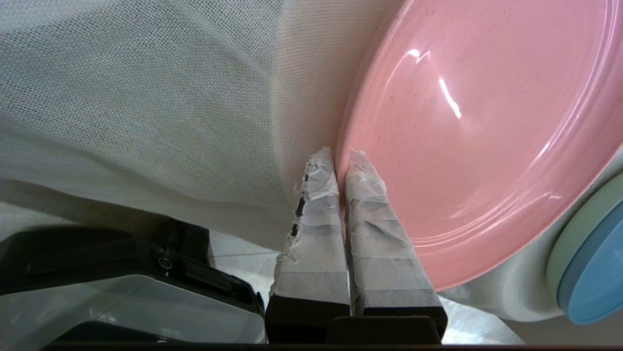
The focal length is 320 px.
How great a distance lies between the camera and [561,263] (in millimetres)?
283

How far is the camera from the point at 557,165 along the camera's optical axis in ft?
0.65

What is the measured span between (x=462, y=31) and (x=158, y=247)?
47.1cm

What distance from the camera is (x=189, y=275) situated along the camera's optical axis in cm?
46.9

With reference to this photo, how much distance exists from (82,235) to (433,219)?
59.3 centimetres

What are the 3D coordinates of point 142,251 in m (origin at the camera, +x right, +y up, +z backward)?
(-0.236, -0.101, -0.436)

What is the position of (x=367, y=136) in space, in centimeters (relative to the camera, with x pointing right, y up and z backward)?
(2.4, 1.8, -13.7)

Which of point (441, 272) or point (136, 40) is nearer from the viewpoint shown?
point (136, 40)

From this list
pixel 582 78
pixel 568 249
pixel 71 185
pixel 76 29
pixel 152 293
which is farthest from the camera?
pixel 152 293

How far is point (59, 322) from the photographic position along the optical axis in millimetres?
391

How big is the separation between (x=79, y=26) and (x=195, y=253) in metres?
0.53

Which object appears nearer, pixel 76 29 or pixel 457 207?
pixel 76 29

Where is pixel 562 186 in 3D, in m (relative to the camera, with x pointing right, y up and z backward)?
(0.159, -0.005, -0.199)

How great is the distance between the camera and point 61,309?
0.39m

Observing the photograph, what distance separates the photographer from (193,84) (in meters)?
0.11

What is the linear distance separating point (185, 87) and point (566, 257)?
33.4 cm

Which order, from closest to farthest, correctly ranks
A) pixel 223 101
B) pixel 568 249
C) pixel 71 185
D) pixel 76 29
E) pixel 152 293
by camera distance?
pixel 76 29 → pixel 223 101 → pixel 71 185 → pixel 568 249 → pixel 152 293

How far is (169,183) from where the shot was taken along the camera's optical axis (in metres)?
0.13

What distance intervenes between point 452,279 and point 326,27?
16.1 centimetres

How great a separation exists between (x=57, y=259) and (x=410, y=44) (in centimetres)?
49.0

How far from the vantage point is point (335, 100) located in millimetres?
121

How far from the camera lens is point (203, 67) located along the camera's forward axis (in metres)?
0.10

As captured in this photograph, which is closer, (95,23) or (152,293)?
(95,23)
